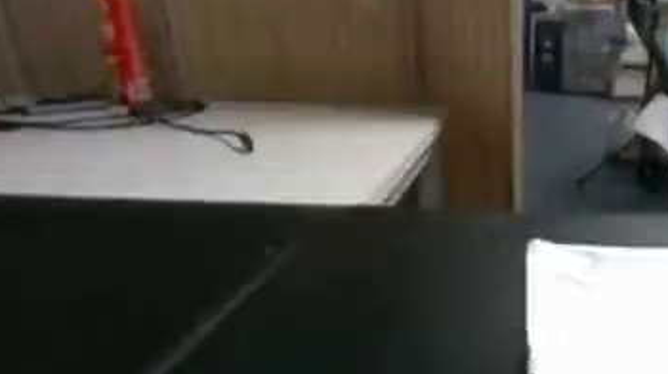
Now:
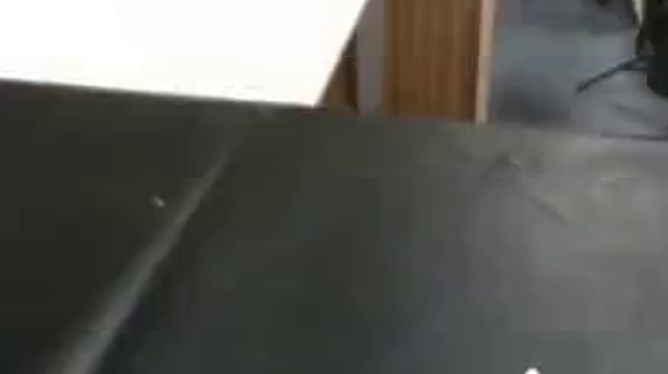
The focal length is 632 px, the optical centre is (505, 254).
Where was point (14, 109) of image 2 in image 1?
[180, 212]
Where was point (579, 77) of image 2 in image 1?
hidden
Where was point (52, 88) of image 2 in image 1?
[204, 202]
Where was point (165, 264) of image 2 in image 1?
[269, 275]
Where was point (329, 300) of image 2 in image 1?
[370, 289]
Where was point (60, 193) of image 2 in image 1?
[207, 247]
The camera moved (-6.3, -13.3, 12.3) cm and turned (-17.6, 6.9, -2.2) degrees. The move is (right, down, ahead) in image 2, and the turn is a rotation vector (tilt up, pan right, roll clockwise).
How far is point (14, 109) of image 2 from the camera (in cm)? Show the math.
In image 1: (180, 212)
Lens distortion: small
With the camera's turn undone = (180, 212) rotated by (17.6, -6.9, 2.2) degrees = (51, -22)
Shift in y = -22 - 109 = -131 px
Pixels from centre = -22 - 254 = -276 px
Depth = (focal length * move down - pixels from centre * move ahead) / shift = (632 * (-13.3) - (-276) * 12.3) / (-131) = (-8405.6 - (-3394.8)) / (-131) = -5010.8 / (-131) = 38.3 cm
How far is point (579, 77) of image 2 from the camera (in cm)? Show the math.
In image 1: hidden, so can't triangulate
Depth: about 236.5 cm
